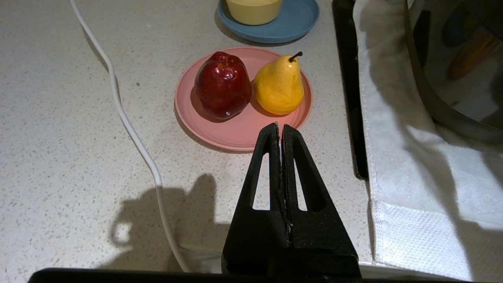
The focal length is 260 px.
<question>From this photo, how wide is the red apple at <223, 84>?</question>
<answer>~0.07 m.</answer>
<question>gripper aperture needed for the yellow pear at <279, 84>?</question>
<answer>~0.06 m.</answer>
<question>Tell me which of the red apple at <223, 84> and the black strip at <347, 78> sits nearer to the lens.</question>
<answer>The red apple.</answer>
<question>I'd like the distance from the camera to the yellow pear at <279, 84>.</question>
<answer>~0.33 m.</answer>
